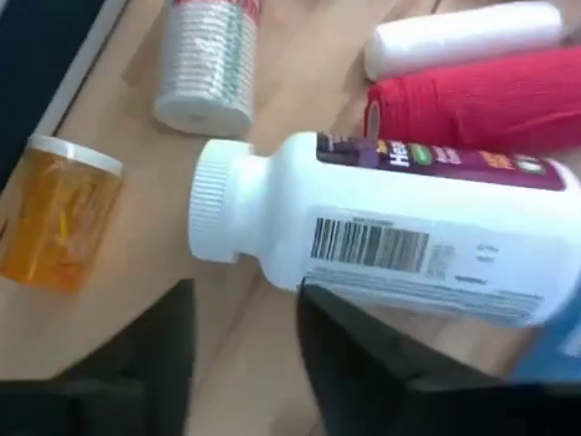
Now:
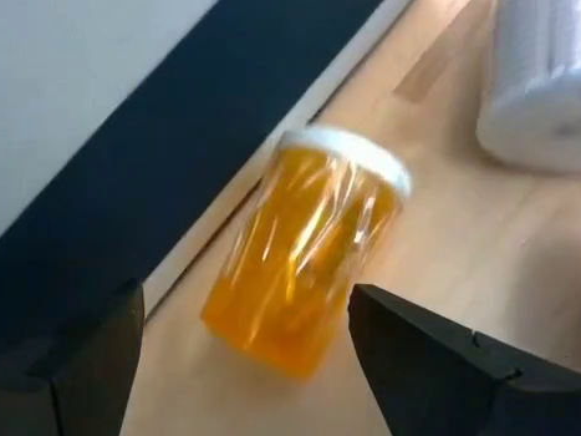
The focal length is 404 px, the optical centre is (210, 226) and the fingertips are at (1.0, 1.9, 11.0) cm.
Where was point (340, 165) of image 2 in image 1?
[63, 162]
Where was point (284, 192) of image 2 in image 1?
[34, 180]
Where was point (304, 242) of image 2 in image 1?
[54, 206]
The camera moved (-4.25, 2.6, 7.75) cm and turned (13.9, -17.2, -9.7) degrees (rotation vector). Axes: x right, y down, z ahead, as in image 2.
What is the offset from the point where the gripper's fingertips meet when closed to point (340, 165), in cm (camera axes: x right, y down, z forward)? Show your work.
Match in image 1: (63, 162)
Lens distortion: small
Corrected for the turn = (63, 162) rotated by (-13.9, 17.2, 9.7) degrees = (195, 249)
Disparity in x = 195 - 340 = -145 px
Pixels from centre = 195 - 210 = -15 px
Depth = (focal length * move right - pixels from centre * move ahead) / disparity = (404 * (-4.25) - (-15) * 7.75) / (-145) = (-1717 - (-116.25)) / (-145) = -1600.75 / (-145) = 11.0 cm
Right of the camera = (x - centre x) * depth / focal length = (340 - 210) * 11.0 / 404 = 3.5 cm
Down from the camera = (y - centre y) * depth / focal length = (165 - 226) * 11.0 / 404 = -1.7 cm
From the fingertips = (right, down, depth) - fingertips = (3.5, -1.7, 11.0) - (1.0, 1.9, 11.0) = (2.5, -3.6, 0.0) cm
Between the fingers? no
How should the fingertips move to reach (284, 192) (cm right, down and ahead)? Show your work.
Match in image 1: (34, 180)
Lens distortion: small
Corrected for the turn = (34, 180) rotated by (-13.9, 17.2, 9.7) degrees = (167, 262)
Disparity in x = 167 - 284 = -117 px
Pixels from centre = 167 - 210 = -43 px
Depth = (focal length * move right - pixels from centre * move ahead) / disparity = (404 * (-4.25) - (-43) * 7.75) / (-117) = (-1717 - (-333.25)) / (-117) = -1383.75 / (-117) = 11.8 cm
Right of the camera = (x - centre x) * depth / focal length = (284 - 210) * 11.8 / 404 = 2.2 cm
Down from the camera = (y - centre y) * depth / focal length = (192 - 226) * 11.8 / 404 = -1.0 cm
From the fingertips = (right, down, depth) - fingertips = (2.2, -1.0, 11.8) - (1.0, 1.9, 11.0) = (1.2, -2.9, 0.8) cm
Between the fingers? no
